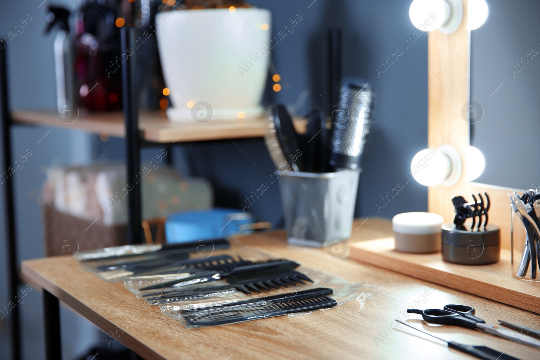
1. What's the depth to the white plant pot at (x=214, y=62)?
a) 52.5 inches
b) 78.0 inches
a
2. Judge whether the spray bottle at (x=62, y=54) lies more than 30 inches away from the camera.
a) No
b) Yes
b
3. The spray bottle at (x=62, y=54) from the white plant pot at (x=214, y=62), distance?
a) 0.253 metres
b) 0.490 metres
b
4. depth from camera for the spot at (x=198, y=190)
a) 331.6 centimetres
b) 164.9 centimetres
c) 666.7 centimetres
b
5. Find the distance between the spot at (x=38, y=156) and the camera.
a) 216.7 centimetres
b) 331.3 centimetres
a
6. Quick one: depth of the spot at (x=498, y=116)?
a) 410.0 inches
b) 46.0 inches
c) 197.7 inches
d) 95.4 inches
b
